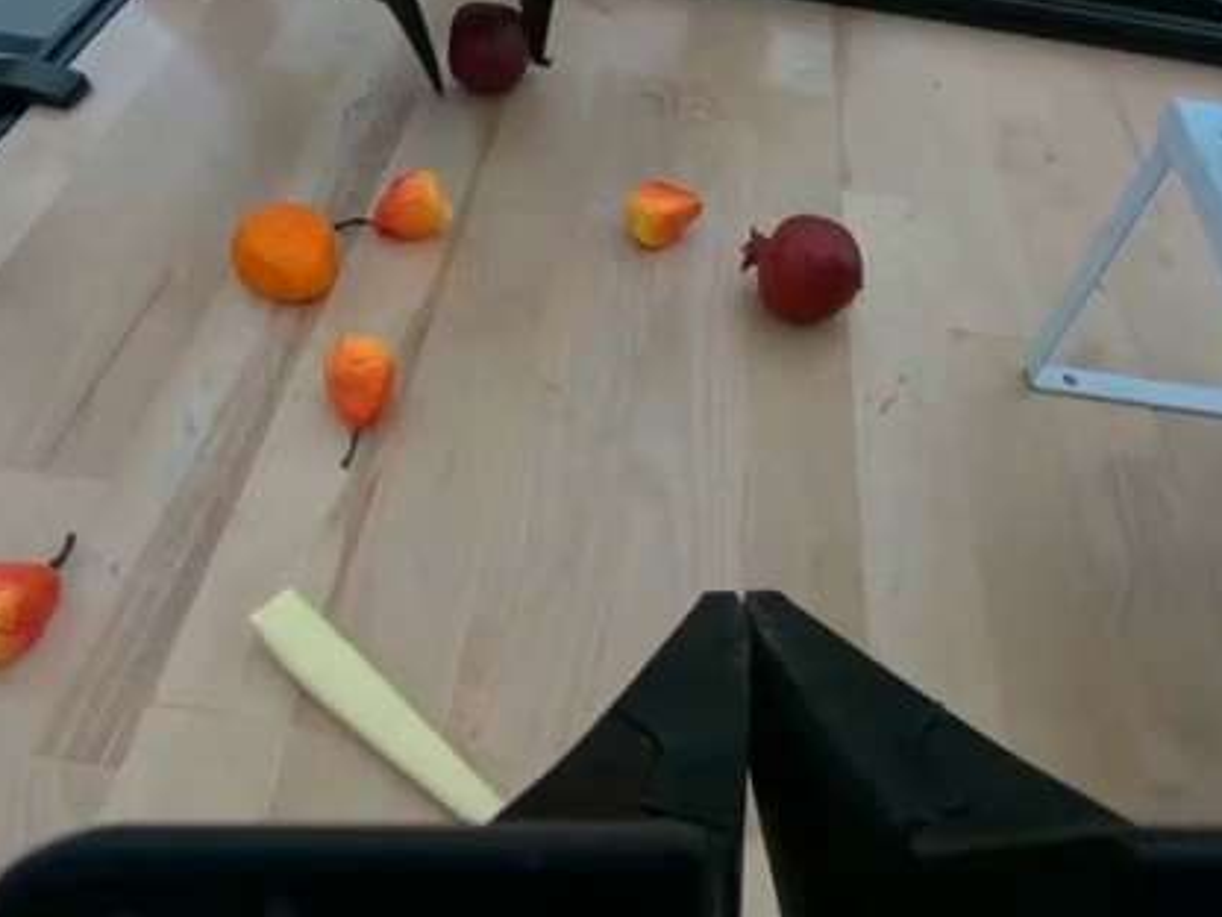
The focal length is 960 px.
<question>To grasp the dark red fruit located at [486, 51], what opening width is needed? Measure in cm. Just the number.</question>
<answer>4</answer>
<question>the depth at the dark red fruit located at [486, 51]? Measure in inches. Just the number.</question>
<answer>20</answer>
